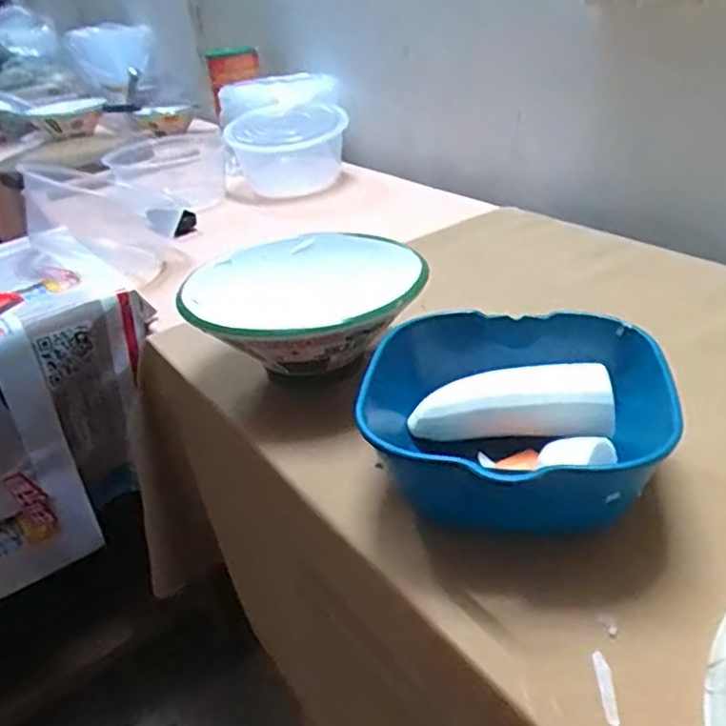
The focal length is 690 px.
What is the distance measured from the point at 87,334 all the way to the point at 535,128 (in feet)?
2.82

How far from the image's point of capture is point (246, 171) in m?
1.36

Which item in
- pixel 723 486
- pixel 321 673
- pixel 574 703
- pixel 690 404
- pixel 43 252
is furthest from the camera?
pixel 43 252

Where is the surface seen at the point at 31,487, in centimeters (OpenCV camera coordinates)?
(-41.0, 15.4, 85.9)

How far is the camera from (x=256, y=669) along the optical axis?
4.023 ft

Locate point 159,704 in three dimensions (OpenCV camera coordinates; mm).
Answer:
(-346, 581, 1178)

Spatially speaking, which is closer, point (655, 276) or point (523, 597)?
point (523, 597)

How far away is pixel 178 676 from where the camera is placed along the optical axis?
119.0 cm

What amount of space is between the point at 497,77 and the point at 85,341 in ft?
2.91

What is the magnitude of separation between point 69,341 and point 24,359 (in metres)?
0.05

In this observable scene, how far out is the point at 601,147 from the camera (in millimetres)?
1155

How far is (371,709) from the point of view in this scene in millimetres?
744

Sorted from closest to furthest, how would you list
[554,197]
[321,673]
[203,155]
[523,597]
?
[523,597] → [321,673] → [554,197] → [203,155]

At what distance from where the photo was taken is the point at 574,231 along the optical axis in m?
0.93

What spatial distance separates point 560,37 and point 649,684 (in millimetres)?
1154

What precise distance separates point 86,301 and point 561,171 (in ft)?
2.82

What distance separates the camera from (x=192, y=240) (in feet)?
3.74

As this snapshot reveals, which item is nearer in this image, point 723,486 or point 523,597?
point 523,597

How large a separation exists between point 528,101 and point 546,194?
174mm

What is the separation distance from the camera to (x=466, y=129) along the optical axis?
133.4 centimetres

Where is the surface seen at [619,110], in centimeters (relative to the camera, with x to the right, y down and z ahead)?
(39.0, -38.3, 105.2)

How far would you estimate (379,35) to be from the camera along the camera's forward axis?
55.93 inches

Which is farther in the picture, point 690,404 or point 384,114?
point 384,114
